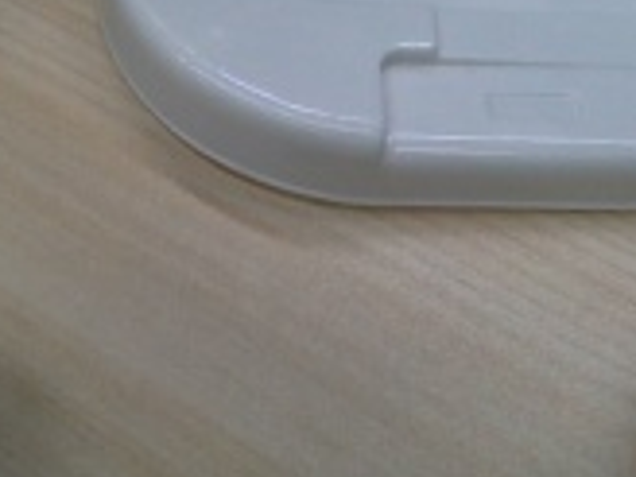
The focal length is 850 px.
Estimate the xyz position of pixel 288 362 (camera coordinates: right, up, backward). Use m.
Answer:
(-0.004, -0.015, -0.104)

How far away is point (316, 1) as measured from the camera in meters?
0.113

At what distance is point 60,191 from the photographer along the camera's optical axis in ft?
0.369

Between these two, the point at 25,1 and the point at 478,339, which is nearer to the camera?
the point at 478,339

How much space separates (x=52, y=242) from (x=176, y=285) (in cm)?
1.8

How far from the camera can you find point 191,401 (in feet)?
0.330

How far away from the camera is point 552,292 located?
11.1 centimetres

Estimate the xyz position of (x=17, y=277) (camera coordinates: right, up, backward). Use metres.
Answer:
(-0.039, -0.005, -0.106)

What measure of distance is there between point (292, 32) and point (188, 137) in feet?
0.064

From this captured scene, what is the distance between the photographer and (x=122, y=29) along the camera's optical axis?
0.112 m

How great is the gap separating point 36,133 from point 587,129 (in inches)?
2.90

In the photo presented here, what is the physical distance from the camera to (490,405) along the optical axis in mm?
103

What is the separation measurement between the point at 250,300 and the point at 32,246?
0.030 meters

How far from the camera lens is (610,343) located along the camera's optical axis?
0.354 ft

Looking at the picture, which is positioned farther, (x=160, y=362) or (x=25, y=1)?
(x=25, y=1)

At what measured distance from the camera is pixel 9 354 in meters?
0.102

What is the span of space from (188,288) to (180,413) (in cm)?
1.6

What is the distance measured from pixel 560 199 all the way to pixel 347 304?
3.1 centimetres

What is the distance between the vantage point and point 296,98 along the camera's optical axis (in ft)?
0.346

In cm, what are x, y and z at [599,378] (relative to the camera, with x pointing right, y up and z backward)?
(3.4, -1.7, -10.6)
